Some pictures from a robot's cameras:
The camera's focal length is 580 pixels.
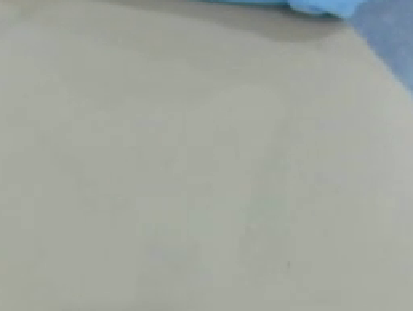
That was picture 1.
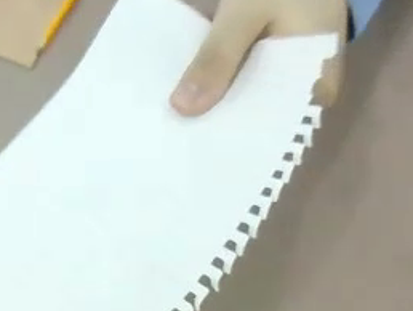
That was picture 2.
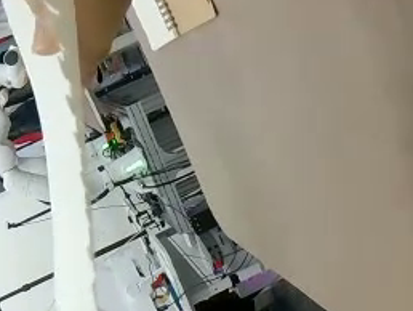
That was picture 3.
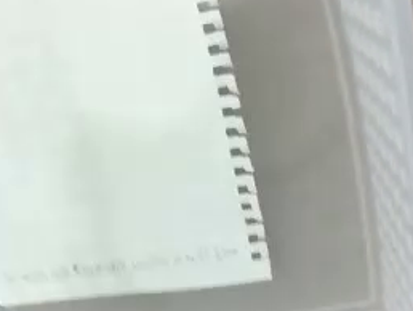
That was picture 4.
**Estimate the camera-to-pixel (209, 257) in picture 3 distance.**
The depth is 270.7 cm.

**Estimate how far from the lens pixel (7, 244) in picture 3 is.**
Roughly 386.1 cm.

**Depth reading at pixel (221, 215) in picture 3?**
Roughly 85.4 cm from the viewpoint.

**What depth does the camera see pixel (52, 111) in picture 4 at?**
That's 23.5 cm.

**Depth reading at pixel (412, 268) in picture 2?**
About 35.8 cm.

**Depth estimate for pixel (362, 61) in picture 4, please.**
I'd estimate 21.4 cm.

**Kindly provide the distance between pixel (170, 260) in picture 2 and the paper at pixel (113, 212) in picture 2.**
The distance is about 3.8 cm.

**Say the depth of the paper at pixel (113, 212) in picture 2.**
Roughly 24.9 cm.

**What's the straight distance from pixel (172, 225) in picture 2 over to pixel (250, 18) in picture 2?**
Estimated: 10.4 cm.

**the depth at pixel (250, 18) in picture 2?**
Roughly 26.9 cm from the viewpoint.

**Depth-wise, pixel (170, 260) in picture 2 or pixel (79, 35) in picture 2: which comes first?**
The closer one is pixel (170, 260) in picture 2.

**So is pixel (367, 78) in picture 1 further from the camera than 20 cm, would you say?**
Yes

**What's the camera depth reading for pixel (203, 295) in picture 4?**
About 26.5 cm.

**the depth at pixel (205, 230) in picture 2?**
It's roughly 23.3 cm from the lens.

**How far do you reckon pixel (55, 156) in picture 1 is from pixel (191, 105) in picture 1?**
About 12.1 cm apart.

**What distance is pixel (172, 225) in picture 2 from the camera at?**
23.8 cm from the camera.

